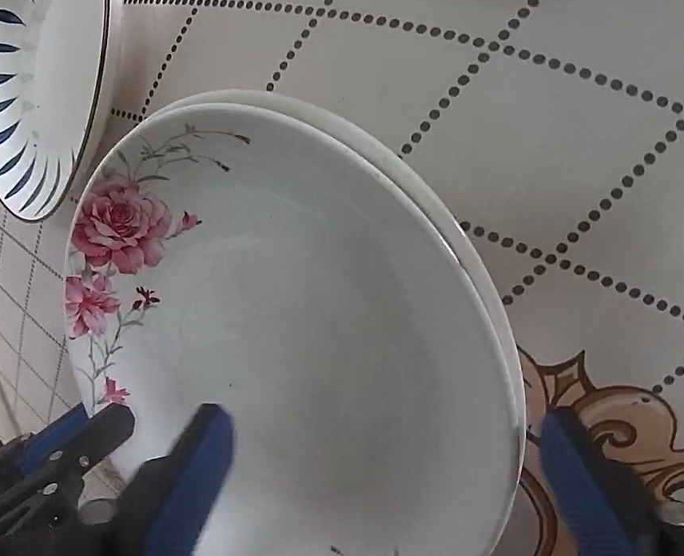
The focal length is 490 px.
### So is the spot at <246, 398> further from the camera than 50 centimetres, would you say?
No

